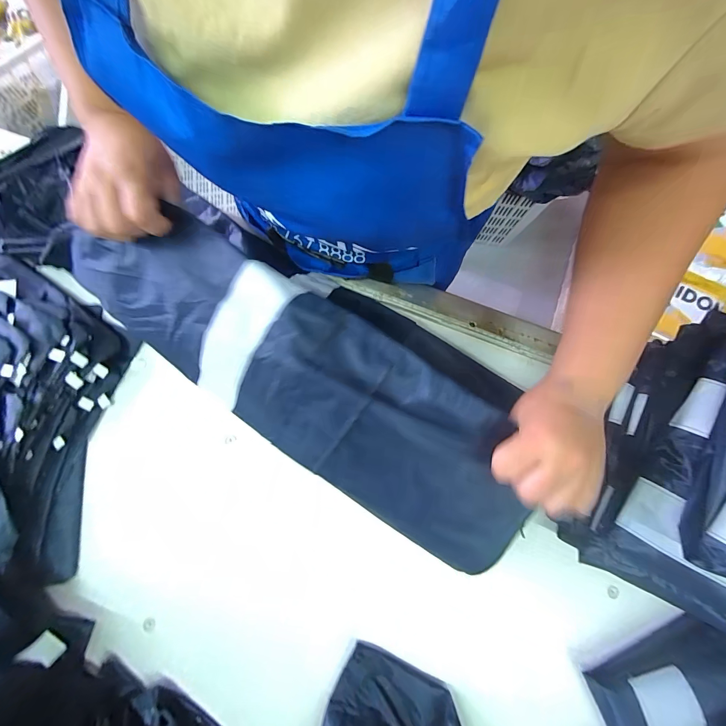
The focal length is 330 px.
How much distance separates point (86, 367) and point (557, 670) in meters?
0.660

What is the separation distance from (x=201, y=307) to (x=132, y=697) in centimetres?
42.7

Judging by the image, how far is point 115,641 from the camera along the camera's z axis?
372 millimetres

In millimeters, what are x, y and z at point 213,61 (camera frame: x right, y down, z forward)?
(-69, -140, 154)

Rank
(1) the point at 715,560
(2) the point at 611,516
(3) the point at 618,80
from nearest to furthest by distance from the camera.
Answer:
(3) the point at 618,80 → (1) the point at 715,560 → (2) the point at 611,516

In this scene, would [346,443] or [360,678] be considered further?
[360,678]

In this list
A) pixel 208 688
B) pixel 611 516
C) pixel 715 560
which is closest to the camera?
pixel 715 560

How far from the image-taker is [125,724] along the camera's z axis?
33.2 cm

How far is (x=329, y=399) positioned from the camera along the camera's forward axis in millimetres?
284

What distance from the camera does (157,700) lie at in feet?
1.144

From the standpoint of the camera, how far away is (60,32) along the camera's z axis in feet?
0.933

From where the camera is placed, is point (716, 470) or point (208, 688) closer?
point (716, 470)

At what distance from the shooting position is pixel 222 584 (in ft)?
1.303

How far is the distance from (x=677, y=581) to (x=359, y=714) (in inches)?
13.85

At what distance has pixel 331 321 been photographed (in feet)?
0.963

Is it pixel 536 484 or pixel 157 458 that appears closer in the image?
pixel 536 484

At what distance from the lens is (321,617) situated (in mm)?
388

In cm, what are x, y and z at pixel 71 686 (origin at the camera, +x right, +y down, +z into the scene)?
(-30.7, 34.0, 34.9)

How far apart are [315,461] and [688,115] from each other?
1.109 feet

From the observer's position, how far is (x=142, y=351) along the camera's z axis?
0.443 metres

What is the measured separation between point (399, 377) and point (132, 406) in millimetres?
368

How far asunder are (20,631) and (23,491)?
14.1cm

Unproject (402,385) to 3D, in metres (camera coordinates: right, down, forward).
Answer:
(0.035, 0.019, 0.287)
